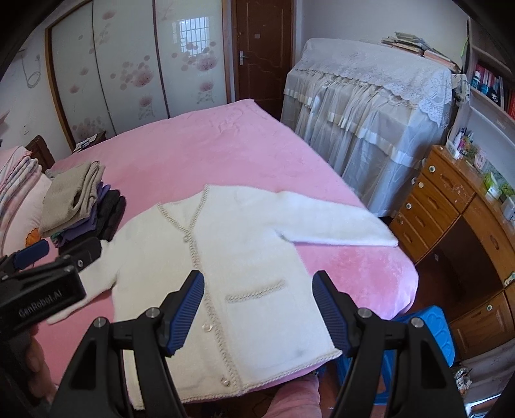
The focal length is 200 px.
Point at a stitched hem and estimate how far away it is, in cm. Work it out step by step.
Location: (279, 285)
Opposite edges: (226, 301), (286, 284)
Apparent size = √((286 - 226)² + (301 - 284)²) = 62 px
Physical size ≈ 14.8 cm
Depth = focal length × physical size / apparent size = 200 × 14.8 / 62 = 47.7 cm
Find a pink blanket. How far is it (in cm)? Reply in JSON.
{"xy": [233, 144], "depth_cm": 91.0}
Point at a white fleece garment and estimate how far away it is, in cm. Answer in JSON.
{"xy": [258, 327], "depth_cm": 39.0}
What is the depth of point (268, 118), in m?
1.126
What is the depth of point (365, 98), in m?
0.913
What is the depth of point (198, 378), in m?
0.312
